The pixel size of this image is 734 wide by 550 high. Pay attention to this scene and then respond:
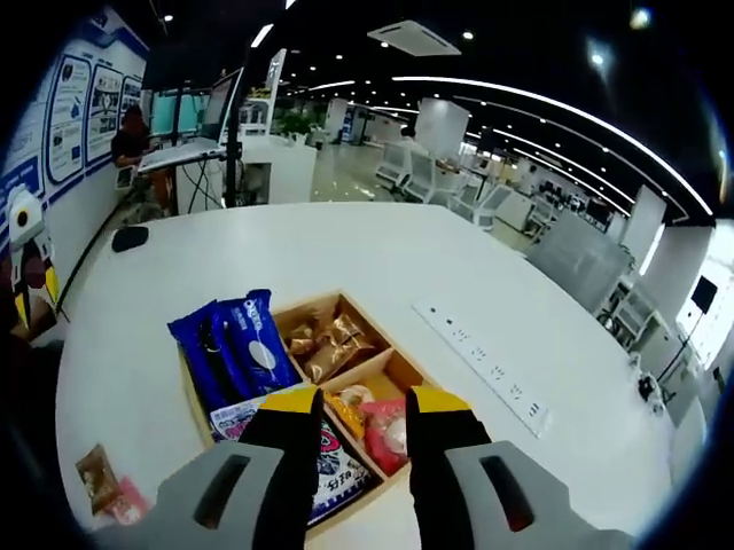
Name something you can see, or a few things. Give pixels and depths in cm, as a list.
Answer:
- tray (369, 372): 23.3 cm

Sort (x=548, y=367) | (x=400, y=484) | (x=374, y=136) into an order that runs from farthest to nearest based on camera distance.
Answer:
(x=374, y=136) → (x=548, y=367) → (x=400, y=484)

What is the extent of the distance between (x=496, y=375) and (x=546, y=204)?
5159mm

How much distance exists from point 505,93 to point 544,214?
2540mm

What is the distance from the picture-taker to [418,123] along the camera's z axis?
443.8 centimetres

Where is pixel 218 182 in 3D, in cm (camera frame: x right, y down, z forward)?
(-107.8, -70.5, 144.2)

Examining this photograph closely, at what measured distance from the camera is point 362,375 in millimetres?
223

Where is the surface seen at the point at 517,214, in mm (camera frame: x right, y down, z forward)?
(3134, -1308, 4133)

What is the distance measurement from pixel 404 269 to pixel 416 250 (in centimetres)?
10.7

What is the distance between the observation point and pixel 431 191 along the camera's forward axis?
2.427 meters

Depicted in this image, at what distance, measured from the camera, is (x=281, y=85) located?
4.028 metres

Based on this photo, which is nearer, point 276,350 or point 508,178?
point 276,350

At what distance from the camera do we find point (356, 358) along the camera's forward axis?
0.241m

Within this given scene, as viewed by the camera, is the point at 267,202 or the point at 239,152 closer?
the point at 239,152

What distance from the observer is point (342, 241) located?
0.505 meters

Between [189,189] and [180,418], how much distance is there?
67.20 inches

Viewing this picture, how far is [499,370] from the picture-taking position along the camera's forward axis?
29.5 centimetres

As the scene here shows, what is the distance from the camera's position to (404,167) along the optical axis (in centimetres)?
274.0
